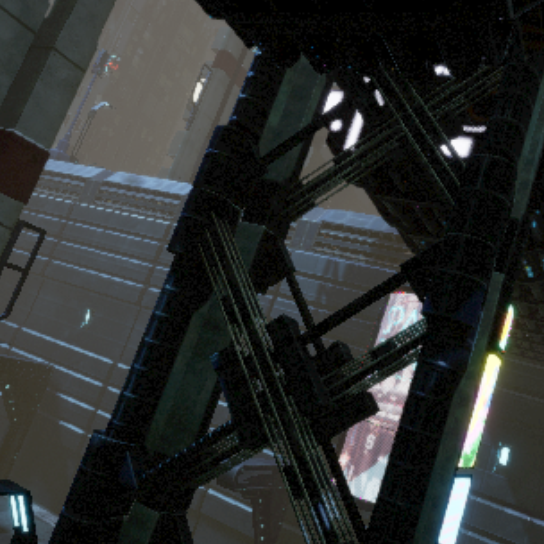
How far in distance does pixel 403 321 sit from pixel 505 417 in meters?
4.39

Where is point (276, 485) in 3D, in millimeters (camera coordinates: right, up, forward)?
(260, -6496, 17601)

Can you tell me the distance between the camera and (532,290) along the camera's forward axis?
29.3 feet

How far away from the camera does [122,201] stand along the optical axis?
27356mm

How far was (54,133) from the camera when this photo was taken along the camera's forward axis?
11966 millimetres

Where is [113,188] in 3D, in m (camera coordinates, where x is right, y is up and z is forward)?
(-6.97, 3.82, 27.99)

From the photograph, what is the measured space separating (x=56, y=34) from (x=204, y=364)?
335 inches

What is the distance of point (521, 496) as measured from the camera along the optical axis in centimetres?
1509

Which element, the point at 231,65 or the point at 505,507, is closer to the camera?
the point at 505,507

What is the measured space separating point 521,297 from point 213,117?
942 inches

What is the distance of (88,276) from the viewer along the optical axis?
2623 cm

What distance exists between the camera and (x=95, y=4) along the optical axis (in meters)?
12.1

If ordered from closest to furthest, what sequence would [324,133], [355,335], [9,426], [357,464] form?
[357,464]
[355,335]
[9,426]
[324,133]

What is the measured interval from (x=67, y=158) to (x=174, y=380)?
2965 centimetres

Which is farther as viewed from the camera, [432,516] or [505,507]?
[505,507]

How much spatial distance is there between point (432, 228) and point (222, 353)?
396 centimetres

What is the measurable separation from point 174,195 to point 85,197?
524cm

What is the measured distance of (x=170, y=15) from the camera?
62507 mm

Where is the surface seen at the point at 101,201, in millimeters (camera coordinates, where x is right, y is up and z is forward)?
(-7610, 3276, 28378)

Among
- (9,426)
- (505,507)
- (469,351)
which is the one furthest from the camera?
(9,426)

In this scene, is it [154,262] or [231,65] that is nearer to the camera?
[154,262]

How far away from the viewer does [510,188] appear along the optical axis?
4141 mm

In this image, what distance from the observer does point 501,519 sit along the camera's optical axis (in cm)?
1500
